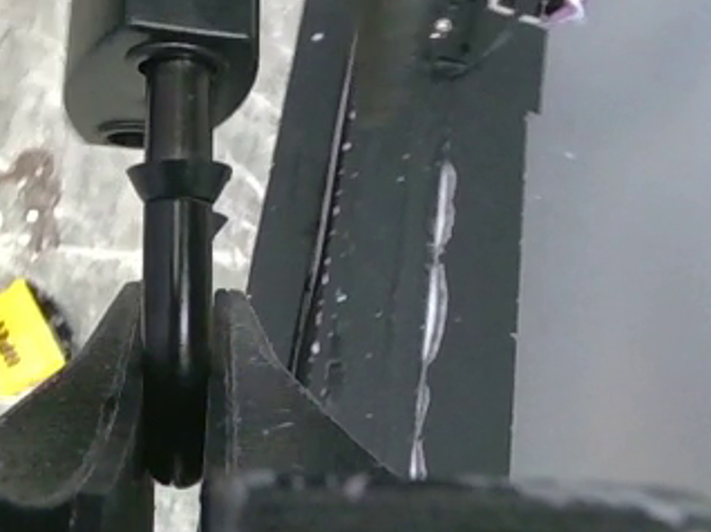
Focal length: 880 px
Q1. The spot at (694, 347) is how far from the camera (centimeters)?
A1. About 55.6 centimeters from the camera.

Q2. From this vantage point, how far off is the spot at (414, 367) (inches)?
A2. About 19.0 inches from the camera.

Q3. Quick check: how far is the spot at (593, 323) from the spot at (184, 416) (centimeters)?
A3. Close to 46.9 centimeters.

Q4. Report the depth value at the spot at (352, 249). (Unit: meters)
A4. It's about 0.493 meters away.

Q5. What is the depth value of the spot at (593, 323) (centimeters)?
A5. Approximately 53.4 centimeters.

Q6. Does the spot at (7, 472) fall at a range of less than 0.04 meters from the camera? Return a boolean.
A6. false

